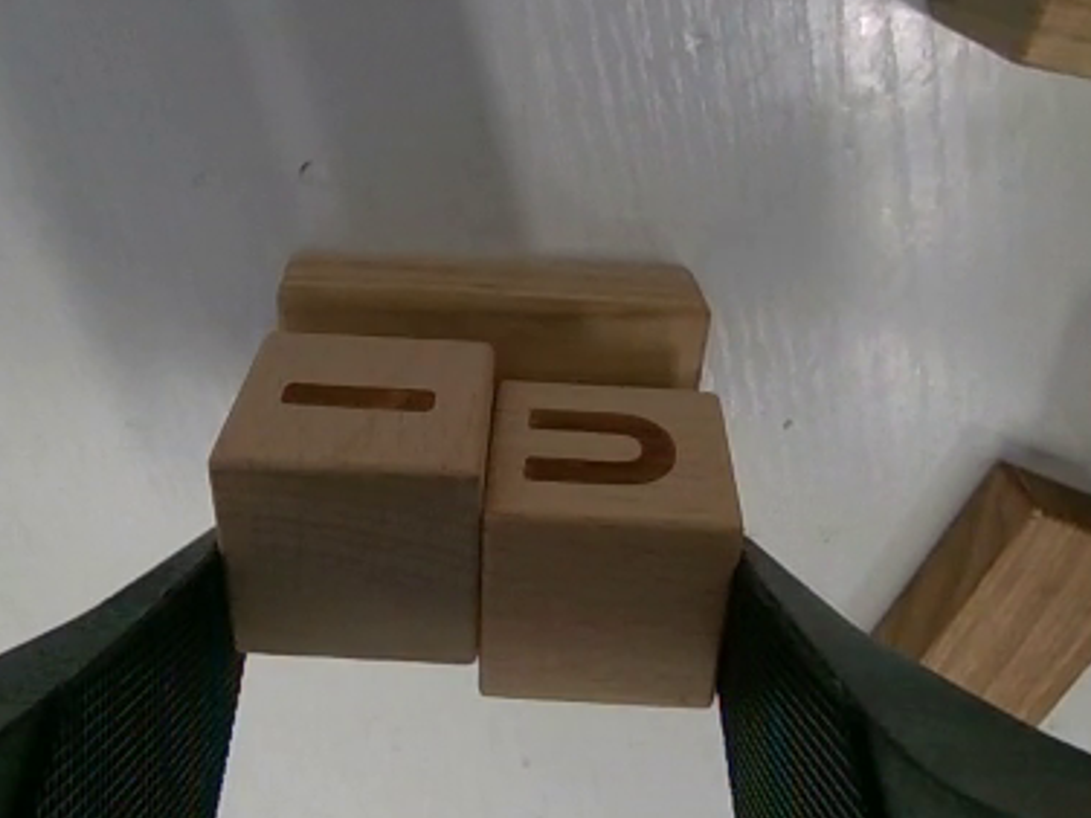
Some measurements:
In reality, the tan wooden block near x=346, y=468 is 1.2 inches wide.
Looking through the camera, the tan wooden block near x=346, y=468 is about 5.0 inches away.
